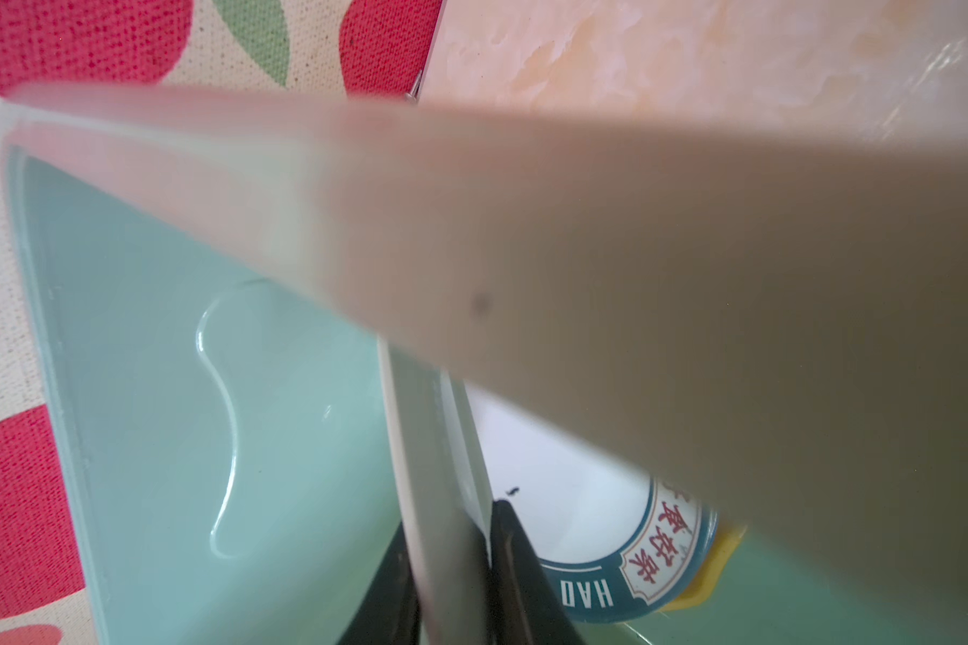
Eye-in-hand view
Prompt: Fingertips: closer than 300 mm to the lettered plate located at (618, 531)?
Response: yes

